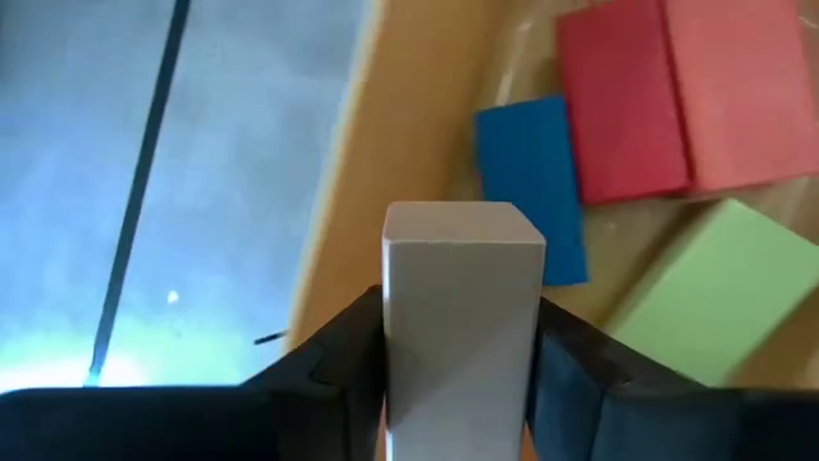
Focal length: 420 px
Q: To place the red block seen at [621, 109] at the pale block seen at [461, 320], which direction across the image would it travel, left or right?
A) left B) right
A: A)
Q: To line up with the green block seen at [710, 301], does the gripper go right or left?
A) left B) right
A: B)
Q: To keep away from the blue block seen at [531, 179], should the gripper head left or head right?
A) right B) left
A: B)
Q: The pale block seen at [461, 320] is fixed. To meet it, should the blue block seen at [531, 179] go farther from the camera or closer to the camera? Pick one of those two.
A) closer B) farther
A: A)
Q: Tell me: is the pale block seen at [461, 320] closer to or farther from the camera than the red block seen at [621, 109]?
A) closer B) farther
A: A)
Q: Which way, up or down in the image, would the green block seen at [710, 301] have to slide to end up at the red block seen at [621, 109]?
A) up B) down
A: A)
